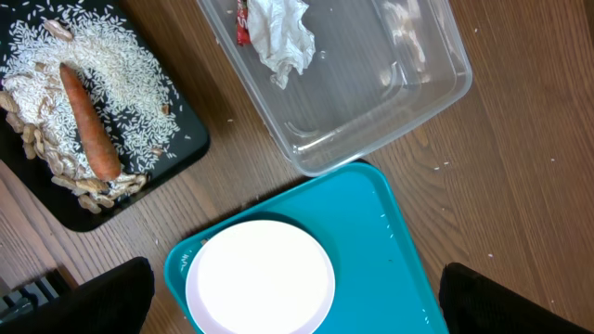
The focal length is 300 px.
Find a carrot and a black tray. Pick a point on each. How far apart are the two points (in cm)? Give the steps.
Carrot: pixel (97, 147), depth ≈ 31.1 cm
Black tray: pixel (32, 171), depth ≈ 32.3 cm
Offset across the image ≈ 8.4 cm
Depth offset = 32.3 − 31.1 = 1.2 cm
Total distance = √(offset across the image² + depth offset²) = √(8.4² + 1.2²) = 8.5 cm
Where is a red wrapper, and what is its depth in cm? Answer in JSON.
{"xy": [244, 41], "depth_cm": 32.2}
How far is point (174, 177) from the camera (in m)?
0.36
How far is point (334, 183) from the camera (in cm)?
38.4
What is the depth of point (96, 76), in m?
0.32
